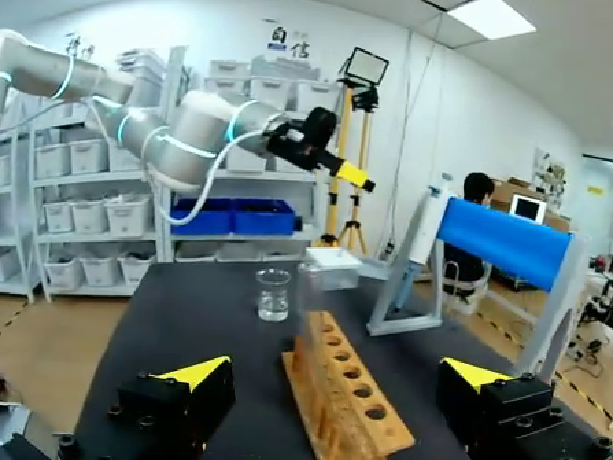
is point column 473, row 345 closer than 2 ft to the camera
Yes.
How do point column 151, row 98 and point column 498, row 154 compare, which is closer to the camera?
point column 151, row 98
what's the real distance point column 343, row 209 to point column 151, row 98
Answer in feet. Round it. Just the number.
6
Could you estimate how far point column 547, row 166 is from the camera (feet)? Round it. Just the number.
11
point column 162, row 54 or point column 328, row 361 nearer to camera
point column 328, row 361
Along the viewing direction, how far away is point column 343, row 209 (feet)? Round it. Just the number.
9
